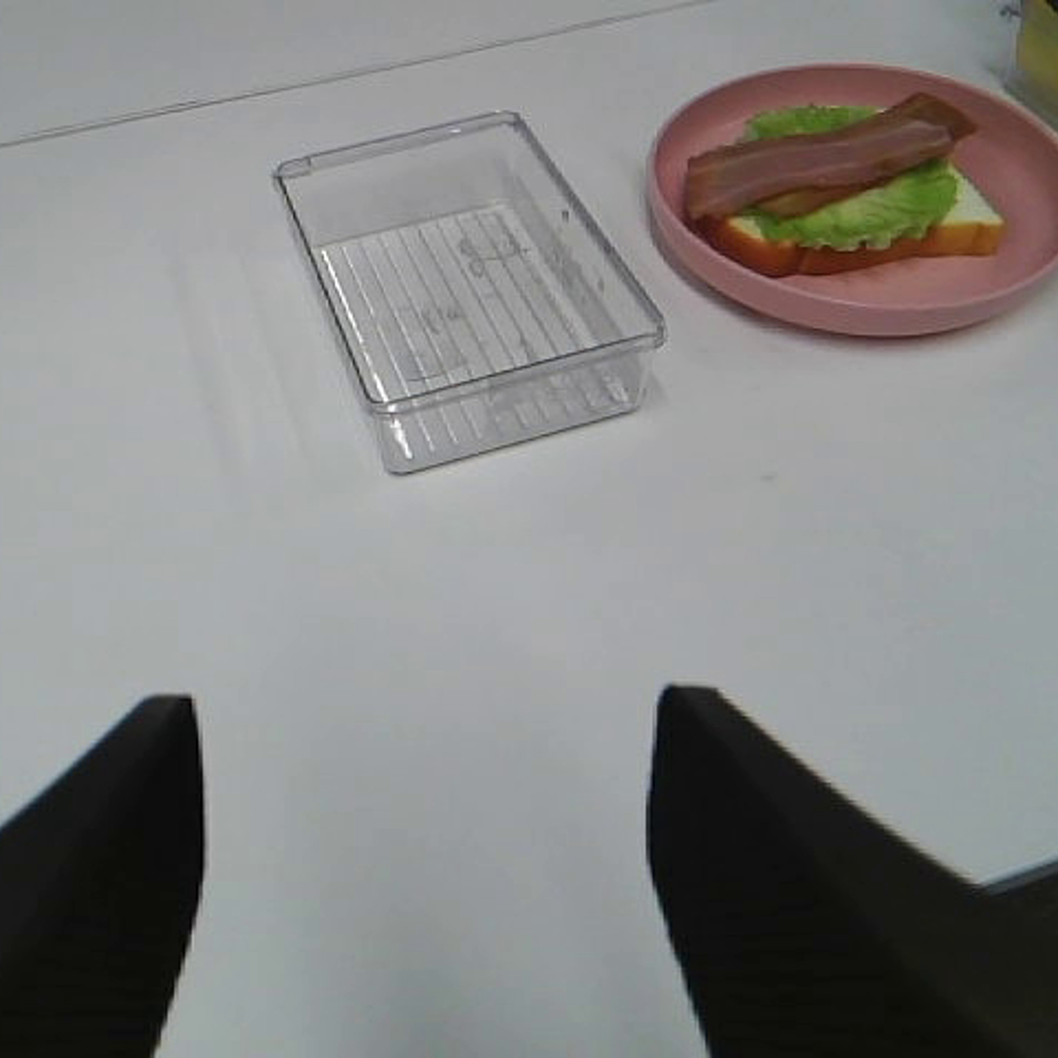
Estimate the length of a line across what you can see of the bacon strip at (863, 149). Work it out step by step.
Actual size ≈ 14.8 cm
Endpoints: (687, 197), (970, 121)
Apparent size = √((970 − 687)² + (197 − 121)²) = 293 px
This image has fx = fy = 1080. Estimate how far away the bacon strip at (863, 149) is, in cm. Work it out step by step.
Distance from the camera = focal length × actual size ÷ apparent size = 1080 × 14.8 ÷ 293 = 54.6 cm
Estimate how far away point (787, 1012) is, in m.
0.08
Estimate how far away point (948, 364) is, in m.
0.50
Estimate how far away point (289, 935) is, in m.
0.35
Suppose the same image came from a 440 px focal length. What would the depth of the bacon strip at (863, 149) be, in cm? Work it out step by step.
Distance from the camera = focal length × actual size ÷ apparent size = 440 × 14.8 ÷ 293 = 22.2 cm
